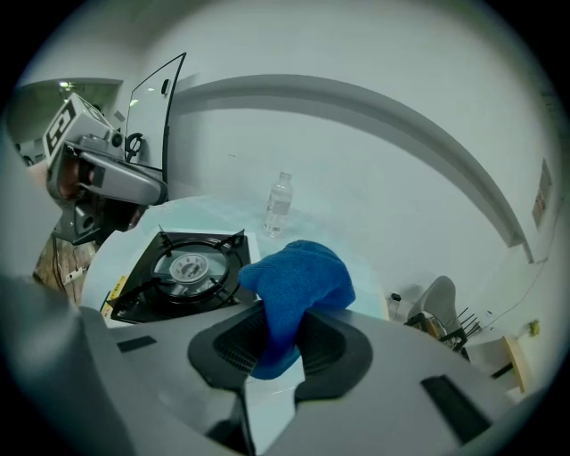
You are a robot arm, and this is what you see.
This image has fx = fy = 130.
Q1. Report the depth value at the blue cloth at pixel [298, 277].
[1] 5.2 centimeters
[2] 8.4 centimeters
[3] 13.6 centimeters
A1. 2

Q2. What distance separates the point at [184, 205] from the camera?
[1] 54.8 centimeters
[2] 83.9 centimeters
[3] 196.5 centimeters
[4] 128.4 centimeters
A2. 1

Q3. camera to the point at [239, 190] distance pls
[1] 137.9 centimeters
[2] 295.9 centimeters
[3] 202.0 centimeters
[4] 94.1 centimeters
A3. 4

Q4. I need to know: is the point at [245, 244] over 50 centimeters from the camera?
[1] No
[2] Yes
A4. 1

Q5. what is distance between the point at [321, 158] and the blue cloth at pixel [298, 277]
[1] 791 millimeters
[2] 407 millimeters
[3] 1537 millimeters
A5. 1

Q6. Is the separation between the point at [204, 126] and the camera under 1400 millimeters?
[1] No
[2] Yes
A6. 2

